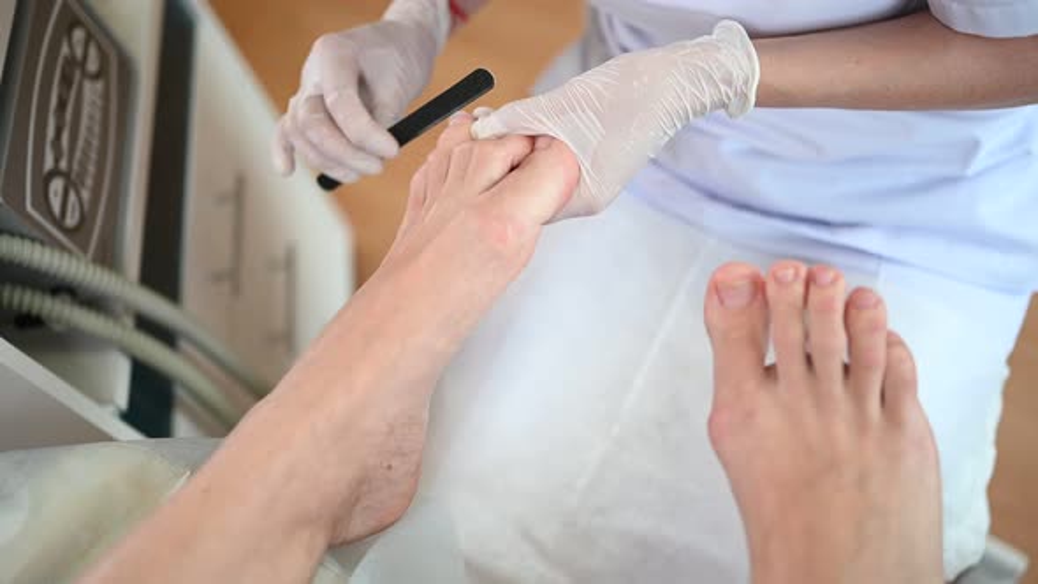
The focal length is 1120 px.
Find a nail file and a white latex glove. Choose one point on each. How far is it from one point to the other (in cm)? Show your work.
Nail file: pixel (433, 113), depth ≈ 77.1 cm
White latex glove: pixel (634, 109), depth ≈ 74.4 cm
Gap in the image plane ≈ 13.5 cm
Depth gap = 77.1 - 74.4 = 2.7 cm
Distance = √(gap in the image plane² + depth gap²) = √(13.5² + 2.7²) = 13.8 cm
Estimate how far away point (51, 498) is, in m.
0.699
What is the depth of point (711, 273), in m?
0.855
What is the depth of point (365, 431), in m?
0.688
